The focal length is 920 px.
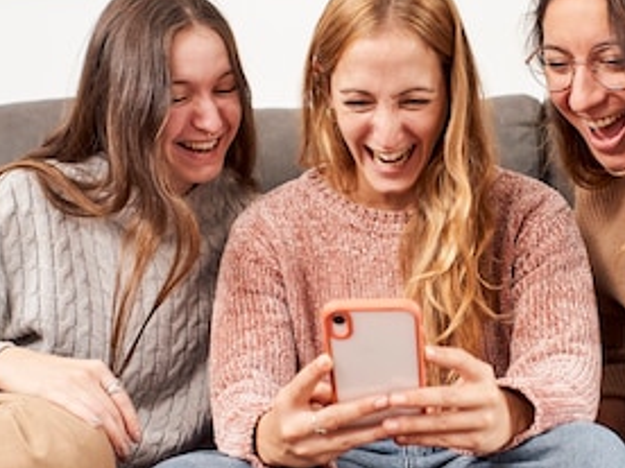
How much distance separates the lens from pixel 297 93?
1.57 m

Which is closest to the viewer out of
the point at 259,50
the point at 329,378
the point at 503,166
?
the point at 329,378

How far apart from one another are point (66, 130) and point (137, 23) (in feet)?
0.51

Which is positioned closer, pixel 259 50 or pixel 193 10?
pixel 193 10

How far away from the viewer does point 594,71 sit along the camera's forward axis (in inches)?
36.5

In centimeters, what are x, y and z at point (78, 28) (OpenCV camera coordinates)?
(-40, -35, 163)

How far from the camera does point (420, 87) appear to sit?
96cm

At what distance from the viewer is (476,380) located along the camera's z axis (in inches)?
30.3

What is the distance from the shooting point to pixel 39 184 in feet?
3.51

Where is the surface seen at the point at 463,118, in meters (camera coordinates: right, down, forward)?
(0.16, -0.12, 0.96)

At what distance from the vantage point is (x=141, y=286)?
1054 millimetres

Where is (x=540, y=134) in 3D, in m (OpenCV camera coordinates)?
(0.32, -0.14, 1.25)

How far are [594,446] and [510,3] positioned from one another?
38.4 inches

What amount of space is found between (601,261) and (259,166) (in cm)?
49

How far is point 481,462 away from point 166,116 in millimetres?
515

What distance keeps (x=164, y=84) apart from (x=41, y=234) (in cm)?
21

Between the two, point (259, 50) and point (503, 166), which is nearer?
point (503, 166)

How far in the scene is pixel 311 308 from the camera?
1.01 meters

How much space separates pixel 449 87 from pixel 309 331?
305mm

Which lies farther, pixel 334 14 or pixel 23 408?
pixel 334 14

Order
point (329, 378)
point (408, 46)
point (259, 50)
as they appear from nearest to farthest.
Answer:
point (329, 378) → point (408, 46) → point (259, 50)

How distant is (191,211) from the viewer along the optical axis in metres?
1.08

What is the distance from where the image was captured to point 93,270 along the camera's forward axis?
1055mm
